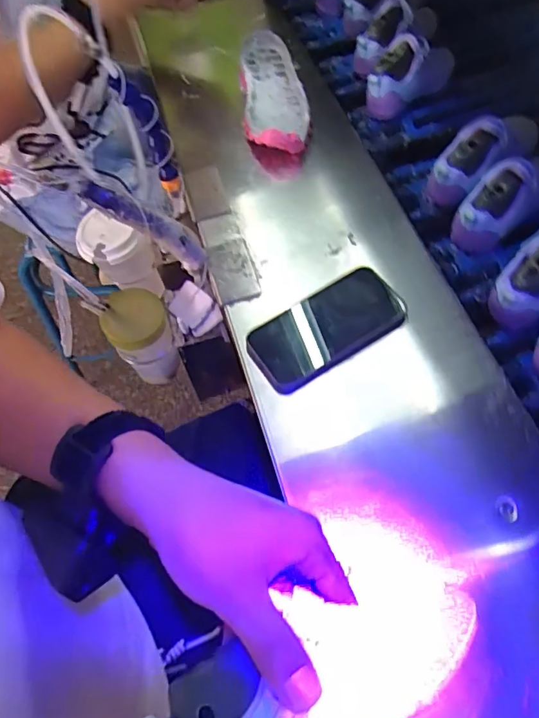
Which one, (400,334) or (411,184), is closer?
(400,334)

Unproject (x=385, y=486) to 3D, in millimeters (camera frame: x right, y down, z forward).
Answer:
(157, 171, 668)

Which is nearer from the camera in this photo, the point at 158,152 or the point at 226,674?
the point at 226,674

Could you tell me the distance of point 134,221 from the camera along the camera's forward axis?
20.23 inches

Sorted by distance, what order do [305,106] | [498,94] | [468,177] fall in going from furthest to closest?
1. [498,94]
2. [305,106]
3. [468,177]

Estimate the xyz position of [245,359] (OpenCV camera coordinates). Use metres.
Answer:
(-0.024, 0.000, 0.524)

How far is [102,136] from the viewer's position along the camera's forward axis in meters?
0.83

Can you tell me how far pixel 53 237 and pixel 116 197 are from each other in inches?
17.81

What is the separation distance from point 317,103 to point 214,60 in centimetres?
23.5

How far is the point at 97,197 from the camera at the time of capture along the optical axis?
48.9cm

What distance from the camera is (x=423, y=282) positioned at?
55.9cm

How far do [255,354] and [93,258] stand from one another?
293 mm

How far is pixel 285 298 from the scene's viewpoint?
1.825 ft

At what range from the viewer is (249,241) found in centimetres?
61.6

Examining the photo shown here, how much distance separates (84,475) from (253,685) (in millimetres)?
141

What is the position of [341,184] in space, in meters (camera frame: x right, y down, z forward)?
(0.097, -0.233, 0.659)

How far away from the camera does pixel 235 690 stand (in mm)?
240

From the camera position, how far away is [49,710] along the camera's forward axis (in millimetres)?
303

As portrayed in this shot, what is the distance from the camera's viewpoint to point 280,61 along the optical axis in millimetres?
774

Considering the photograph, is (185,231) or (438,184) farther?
(438,184)

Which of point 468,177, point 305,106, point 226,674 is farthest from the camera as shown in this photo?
point 305,106

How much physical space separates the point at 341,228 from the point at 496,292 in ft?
0.63

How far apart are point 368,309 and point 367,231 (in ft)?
0.49
